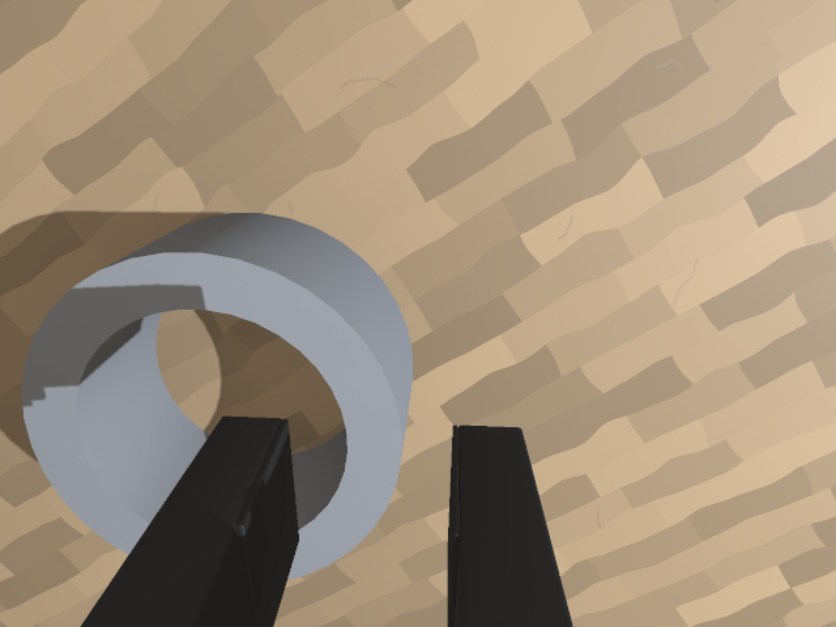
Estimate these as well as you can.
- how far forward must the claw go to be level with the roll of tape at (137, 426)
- 3.4 in.
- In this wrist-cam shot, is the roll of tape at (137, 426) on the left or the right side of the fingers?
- Left.
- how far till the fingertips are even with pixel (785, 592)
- 4.0 in.
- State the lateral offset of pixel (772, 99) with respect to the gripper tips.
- Right 4.1 in.
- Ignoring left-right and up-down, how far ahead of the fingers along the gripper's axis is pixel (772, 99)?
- 4.5 in.
